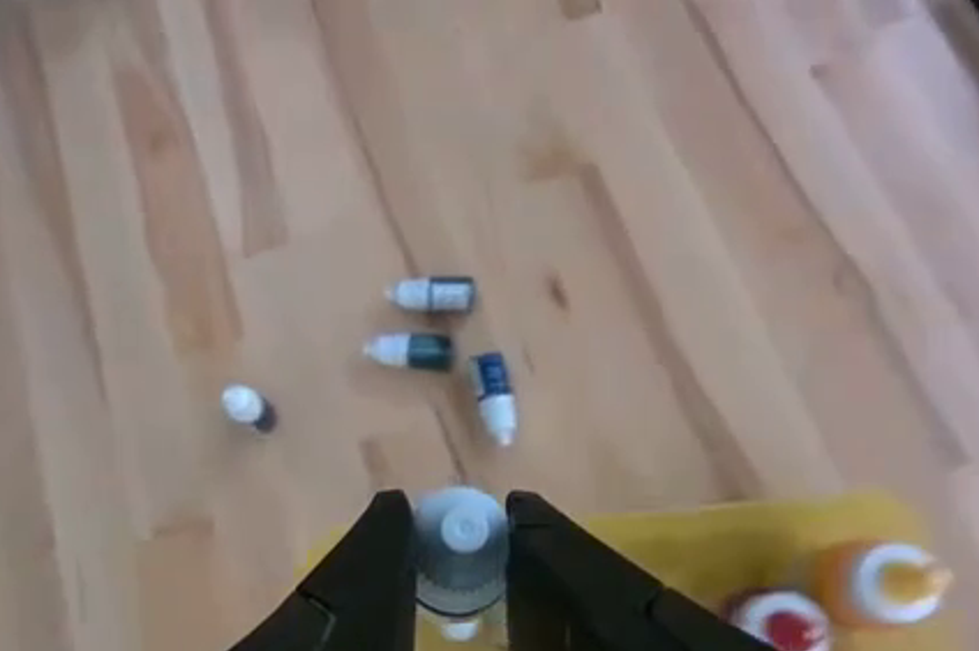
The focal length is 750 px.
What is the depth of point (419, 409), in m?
0.403
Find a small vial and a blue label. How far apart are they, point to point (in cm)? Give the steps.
Small vial: pixel (421, 352), depth ≈ 39.3 cm
Blue label: pixel (488, 365), depth ≈ 38.5 cm
Offset in the image plane ≈ 3.5 cm
Depth offset = 39.3 - 38.5 = 0.8 cm
Total distance = sqrt(offset in the image plane^2 + depth offset^2) = sqrt(3.5^2 + 0.8^2) = 3.6 cm
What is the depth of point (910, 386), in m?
0.370
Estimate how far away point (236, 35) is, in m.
0.489
